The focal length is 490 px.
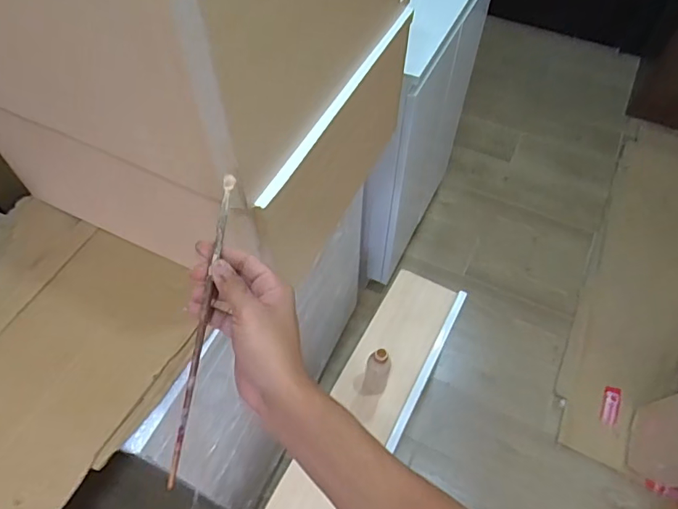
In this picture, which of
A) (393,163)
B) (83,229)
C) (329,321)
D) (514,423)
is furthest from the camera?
(514,423)

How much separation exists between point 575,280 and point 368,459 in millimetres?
1630

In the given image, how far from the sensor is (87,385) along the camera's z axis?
2.016 feet

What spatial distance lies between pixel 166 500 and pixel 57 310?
0.95 m

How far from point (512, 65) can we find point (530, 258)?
1.00 meters

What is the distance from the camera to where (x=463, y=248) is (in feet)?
6.08

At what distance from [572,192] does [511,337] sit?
0.75 meters

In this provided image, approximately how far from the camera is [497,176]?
2.04 m

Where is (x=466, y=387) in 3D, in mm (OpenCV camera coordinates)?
(395, 411, 1521)

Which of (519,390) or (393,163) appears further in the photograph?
(519,390)

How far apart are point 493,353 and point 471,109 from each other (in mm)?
1118

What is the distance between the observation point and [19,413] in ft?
1.96

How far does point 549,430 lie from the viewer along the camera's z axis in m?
1.46

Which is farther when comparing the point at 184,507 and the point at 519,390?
the point at 519,390

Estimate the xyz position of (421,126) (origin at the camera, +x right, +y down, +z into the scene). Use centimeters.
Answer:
(21.5, -33.3, 129.0)

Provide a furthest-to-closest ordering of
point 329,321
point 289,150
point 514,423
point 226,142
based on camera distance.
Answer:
point 514,423, point 329,321, point 289,150, point 226,142

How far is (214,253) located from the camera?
17.21 inches

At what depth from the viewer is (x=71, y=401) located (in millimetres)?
603

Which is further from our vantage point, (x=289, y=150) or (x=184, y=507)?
(x=184, y=507)

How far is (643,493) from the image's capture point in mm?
1328

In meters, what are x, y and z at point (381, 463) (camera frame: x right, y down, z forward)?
(0.033, 0.161, 0.378)

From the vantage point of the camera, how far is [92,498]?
136.6 cm

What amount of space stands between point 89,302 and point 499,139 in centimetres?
184.7
